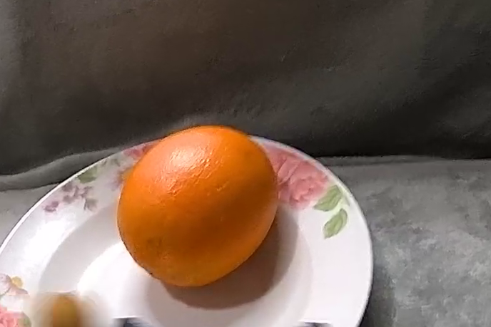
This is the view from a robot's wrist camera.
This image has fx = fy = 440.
Q: Moving the orange near (x=198, y=197) toward the flowered plate near (x=310, y=271): is that a move to the left or to the right in this view?
(A) left (B) right
A: B
Q: The flowered plate near (x=310, y=271) remains still. In the picture, must the orange near (x=198, y=197) travel down or up to get to it?
(A) up (B) down
A: B
Q: From this view, does the orange near (x=198, y=197) appear narrower than 4 cm?
(A) No (B) Yes
A: A
